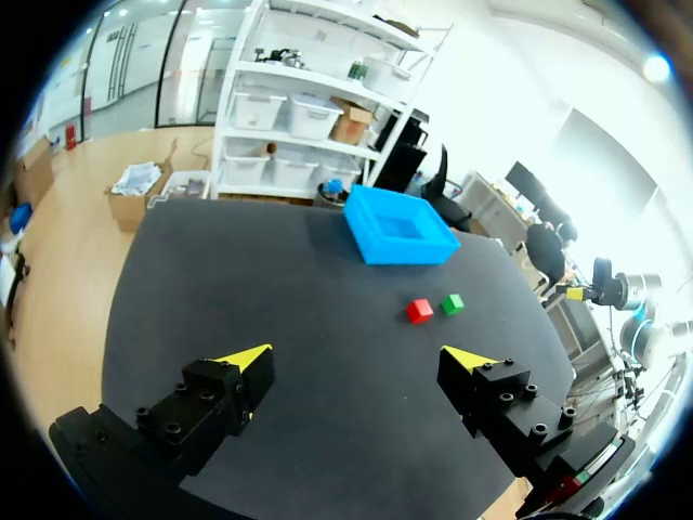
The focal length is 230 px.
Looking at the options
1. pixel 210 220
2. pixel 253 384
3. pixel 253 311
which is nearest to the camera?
pixel 253 384

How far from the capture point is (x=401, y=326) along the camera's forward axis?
1.178ft

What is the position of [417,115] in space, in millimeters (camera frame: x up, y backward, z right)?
(1248, -1559, 508)

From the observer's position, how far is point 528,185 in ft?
7.423

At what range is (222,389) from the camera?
0.059m

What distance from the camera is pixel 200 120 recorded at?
2066 millimetres

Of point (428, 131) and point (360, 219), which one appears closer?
point (360, 219)

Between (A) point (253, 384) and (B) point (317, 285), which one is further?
(B) point (317, 285)

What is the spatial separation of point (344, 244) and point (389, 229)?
0.146 m

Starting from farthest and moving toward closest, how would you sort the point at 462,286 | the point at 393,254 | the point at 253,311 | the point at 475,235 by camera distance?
the point at 475,235 → the point at 462,286 → the point at 393,254 → the point at 253,311

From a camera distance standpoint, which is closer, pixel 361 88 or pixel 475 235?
pixel 475 235

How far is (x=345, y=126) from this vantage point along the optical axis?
1.246 meters

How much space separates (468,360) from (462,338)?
0.376 meters

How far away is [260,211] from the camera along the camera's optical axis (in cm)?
40.4

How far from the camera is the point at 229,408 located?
57 millimetres

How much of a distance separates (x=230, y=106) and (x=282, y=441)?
1.601m

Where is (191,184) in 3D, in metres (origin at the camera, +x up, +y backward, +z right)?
(0.537, -1.162, -1.102)

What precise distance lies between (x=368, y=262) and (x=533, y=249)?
74.25 inches

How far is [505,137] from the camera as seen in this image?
211.4 cm

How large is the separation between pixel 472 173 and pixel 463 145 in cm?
42.2

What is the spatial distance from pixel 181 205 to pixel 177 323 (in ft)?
0.786

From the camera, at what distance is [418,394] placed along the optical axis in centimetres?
28.6

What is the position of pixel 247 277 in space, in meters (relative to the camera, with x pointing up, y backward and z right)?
(-0.018, -0.301, -0.156)
